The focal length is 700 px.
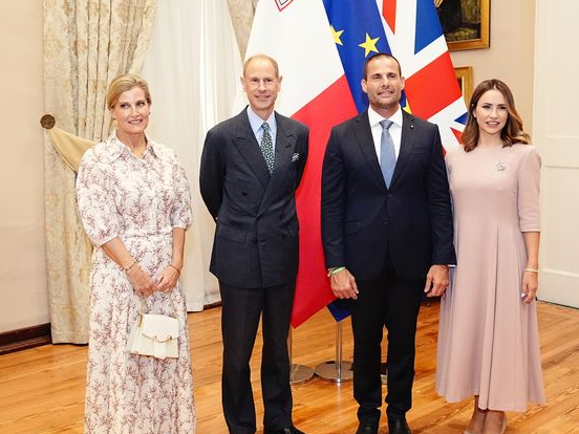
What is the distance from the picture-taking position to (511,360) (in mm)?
2670

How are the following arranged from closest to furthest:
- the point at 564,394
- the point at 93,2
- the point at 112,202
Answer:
the point at 112,202 < the point at 564,394 < the point at 93,2

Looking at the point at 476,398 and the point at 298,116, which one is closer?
the point at 476,398

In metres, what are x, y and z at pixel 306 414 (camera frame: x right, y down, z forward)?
(0.08, 0.92, 3.27)

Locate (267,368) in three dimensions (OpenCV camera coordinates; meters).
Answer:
(-0.08, 0.62, 2.88)

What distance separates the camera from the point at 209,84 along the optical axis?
5.02 metres

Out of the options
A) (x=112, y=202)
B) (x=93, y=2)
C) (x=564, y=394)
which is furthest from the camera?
(x=93, y=2)

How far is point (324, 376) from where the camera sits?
376 cm

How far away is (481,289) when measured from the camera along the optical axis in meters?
2.69

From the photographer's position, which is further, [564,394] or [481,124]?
[564,394]

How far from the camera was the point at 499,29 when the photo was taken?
4811 millimetres

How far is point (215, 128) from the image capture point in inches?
109

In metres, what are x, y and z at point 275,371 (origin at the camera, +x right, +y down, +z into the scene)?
(-0.05, 0.63, 2.87)

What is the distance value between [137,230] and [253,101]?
65cm

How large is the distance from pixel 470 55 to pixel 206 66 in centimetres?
193

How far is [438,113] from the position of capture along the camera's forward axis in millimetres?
3649

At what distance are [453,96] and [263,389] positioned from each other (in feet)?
6.01

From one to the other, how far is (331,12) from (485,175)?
1.47 metres

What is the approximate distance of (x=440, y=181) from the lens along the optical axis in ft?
8.86

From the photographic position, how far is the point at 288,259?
2.73m

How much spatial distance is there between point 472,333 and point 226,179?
115cm

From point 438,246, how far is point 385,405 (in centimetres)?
106
